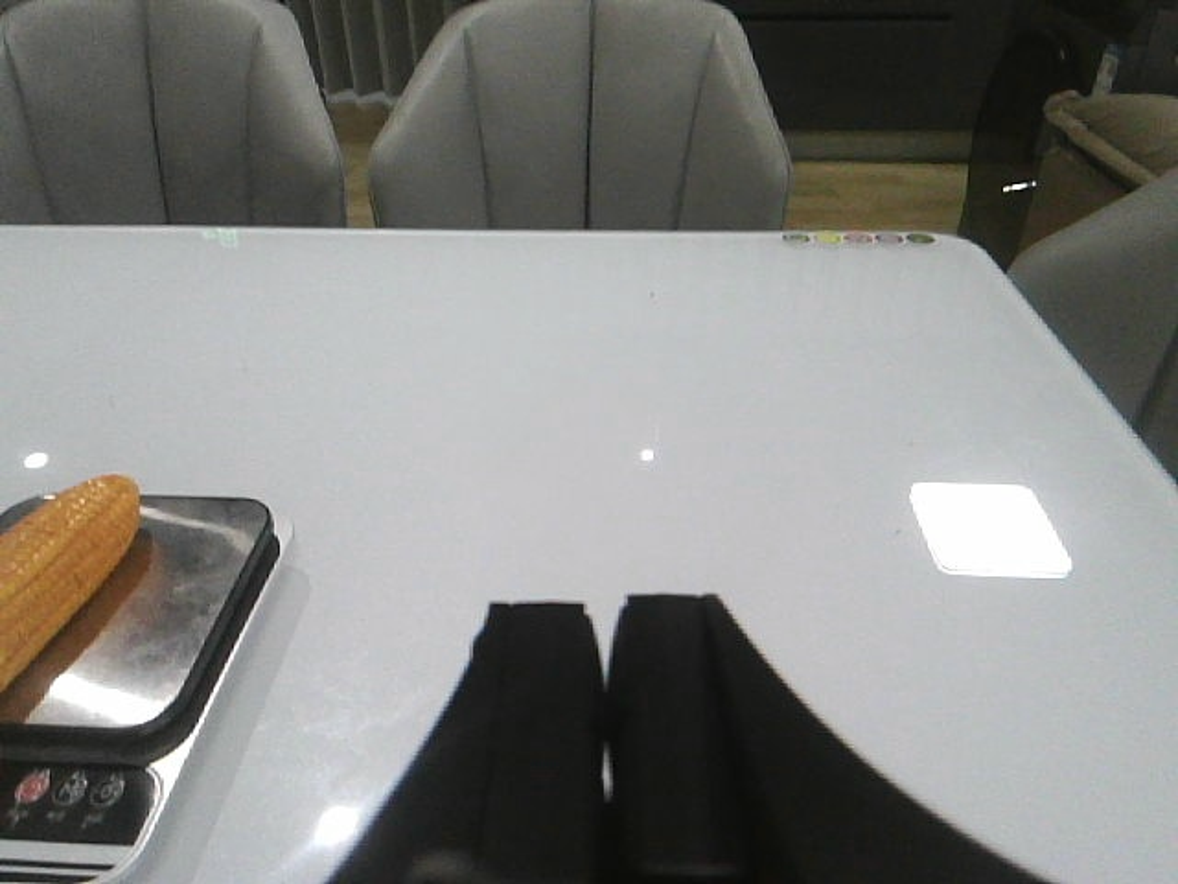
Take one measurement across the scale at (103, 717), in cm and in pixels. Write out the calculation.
True span ≈ 7.6 cm
Opposite edges: (42, 651), (201, 724)
Span in the image = √((201 - 42)² + (724 - 651)²) = 175 px
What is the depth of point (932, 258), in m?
0.784
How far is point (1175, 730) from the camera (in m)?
0.389
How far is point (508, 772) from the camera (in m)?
0.079
